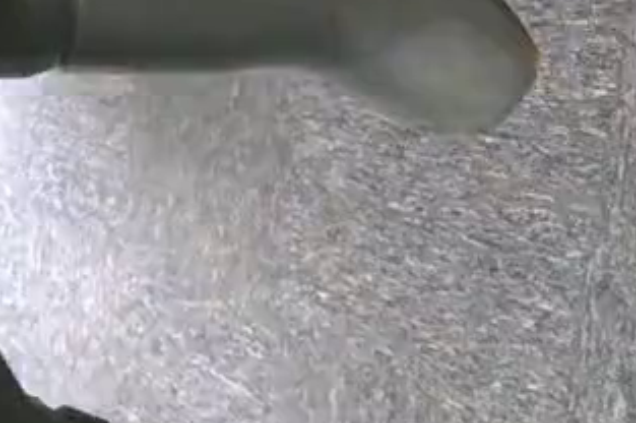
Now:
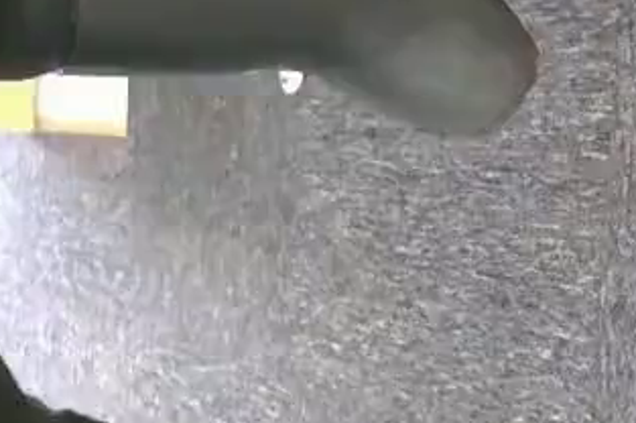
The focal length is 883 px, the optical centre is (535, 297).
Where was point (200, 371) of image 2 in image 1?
[185, 305]
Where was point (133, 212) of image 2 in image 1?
[130, 138]
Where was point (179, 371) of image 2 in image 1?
[165, 303]
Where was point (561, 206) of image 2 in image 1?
[557, 178]
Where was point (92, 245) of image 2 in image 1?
[87, 167]
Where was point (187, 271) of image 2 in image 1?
[180, 205]
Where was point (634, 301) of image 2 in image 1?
[619, 281]
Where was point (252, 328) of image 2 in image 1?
[241, 268]
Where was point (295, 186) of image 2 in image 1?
[293, 130]
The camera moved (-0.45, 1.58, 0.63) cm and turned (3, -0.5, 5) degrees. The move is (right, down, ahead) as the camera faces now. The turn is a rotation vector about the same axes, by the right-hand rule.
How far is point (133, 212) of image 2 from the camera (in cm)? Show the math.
Match in image 1: (130, 138)
Lens distortion: small
Without the rotation = (130, 138) rotated by (-3, 0.5, -5) degrees = (132, 221)
Disparity in y = 221 - 212 = 9 px, too small to triangulate
Depth ~ 134.3 cm
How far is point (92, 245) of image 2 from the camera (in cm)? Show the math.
Match in image 1: (87, 167)
Lens distortion: small
Without the rotation = (87, 167) rotated by (-3, 0.5, -5) degrees = (91, 253)
Disparity in y = 253 - 245 = 8 px, too small to triangulate
Depth ~ 145.1 cm
